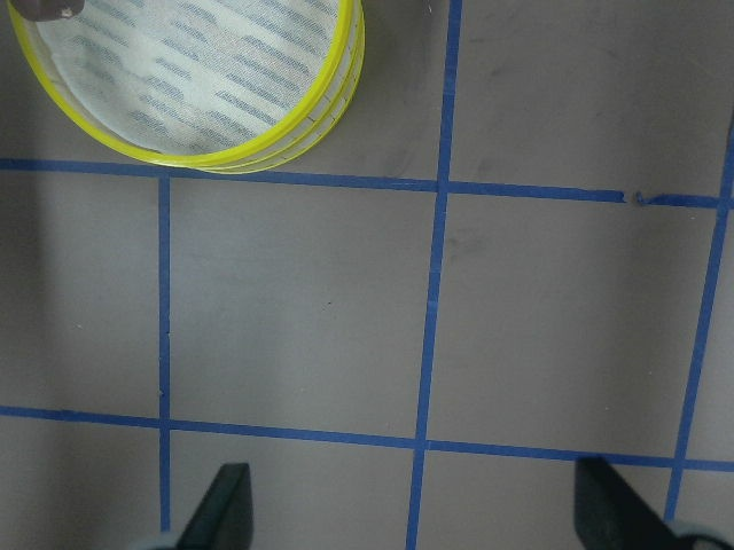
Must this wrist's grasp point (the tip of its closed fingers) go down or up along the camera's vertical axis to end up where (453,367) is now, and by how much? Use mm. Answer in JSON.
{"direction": "down", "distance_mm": 27}

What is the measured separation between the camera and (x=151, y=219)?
1.551 ft

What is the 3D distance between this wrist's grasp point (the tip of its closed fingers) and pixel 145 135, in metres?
0.312

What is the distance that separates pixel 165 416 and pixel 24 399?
0.140 metres

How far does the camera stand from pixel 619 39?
0.426m

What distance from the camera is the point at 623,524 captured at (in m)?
0.117

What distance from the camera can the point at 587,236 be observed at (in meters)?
0.456

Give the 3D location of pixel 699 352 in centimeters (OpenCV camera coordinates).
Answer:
(28.8, 7.2, 46.9)

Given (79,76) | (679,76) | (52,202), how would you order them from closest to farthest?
(79,76) < (679,76) < (52,202)

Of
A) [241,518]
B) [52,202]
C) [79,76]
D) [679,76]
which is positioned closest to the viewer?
[241,518]

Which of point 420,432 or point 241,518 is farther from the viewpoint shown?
point 420,432

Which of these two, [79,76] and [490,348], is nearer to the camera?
[79,76]

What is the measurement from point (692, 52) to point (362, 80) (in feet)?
0.876

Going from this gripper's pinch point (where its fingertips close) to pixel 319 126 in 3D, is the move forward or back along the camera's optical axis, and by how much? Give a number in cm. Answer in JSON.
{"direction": "forward", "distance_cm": 23.5}

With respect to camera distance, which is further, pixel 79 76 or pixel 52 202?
pixel 52 202

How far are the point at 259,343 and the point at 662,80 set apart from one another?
410mm

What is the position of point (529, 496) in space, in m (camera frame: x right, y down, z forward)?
(0.147, 0.213, 0.501)

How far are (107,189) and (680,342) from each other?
526mm

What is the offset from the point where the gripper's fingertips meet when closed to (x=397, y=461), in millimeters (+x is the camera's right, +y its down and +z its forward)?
(11, 119, 341)

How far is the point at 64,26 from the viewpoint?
13.90 inches

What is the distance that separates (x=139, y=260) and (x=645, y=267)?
1.469 ft

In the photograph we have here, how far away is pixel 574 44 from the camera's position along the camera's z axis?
0.429 meters

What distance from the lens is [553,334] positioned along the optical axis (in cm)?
47.2

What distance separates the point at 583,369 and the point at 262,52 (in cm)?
37.4

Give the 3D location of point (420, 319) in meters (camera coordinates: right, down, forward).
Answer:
(0.042, 0.043, 0.476)

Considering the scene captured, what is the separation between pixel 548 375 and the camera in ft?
1.572

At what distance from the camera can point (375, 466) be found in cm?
50.3
